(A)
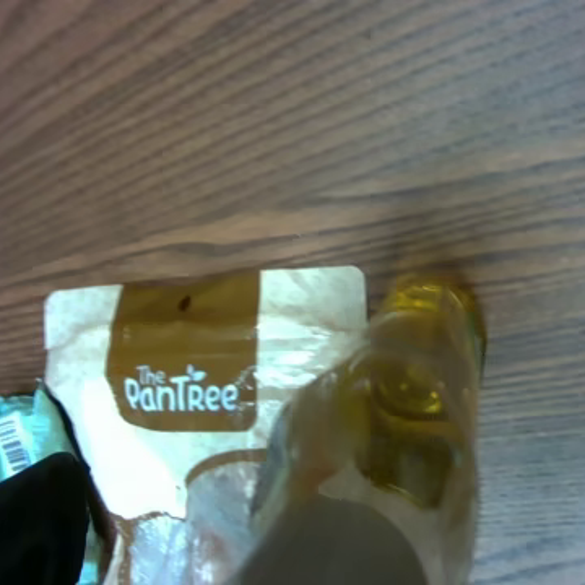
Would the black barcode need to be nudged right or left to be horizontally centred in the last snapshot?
right
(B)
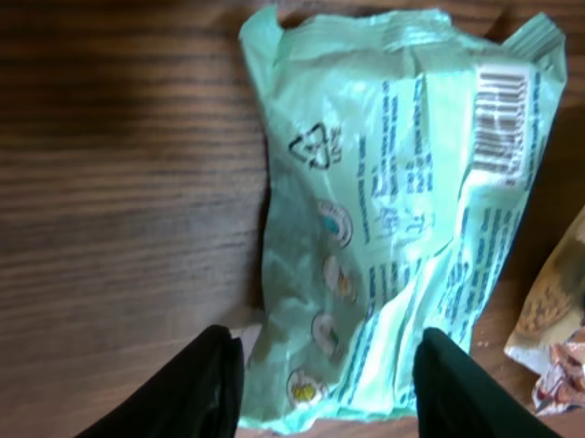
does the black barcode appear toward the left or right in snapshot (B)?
right
